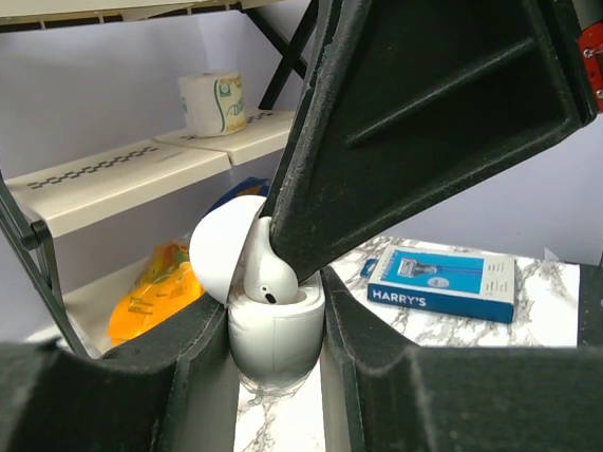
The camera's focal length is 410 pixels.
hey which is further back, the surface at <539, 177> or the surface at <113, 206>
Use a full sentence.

Comparing the surface at <539, 177> with the surface at <113, 206>, the object at greater depth is the surface at <539, 177>.

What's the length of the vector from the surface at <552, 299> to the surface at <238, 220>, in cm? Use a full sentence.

From the surface at <552, 299> to the surface at <238, 220> it is 58.3 cm.

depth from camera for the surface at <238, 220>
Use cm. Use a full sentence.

The surface at <238, 220> sits 10.6 cm from the camera.

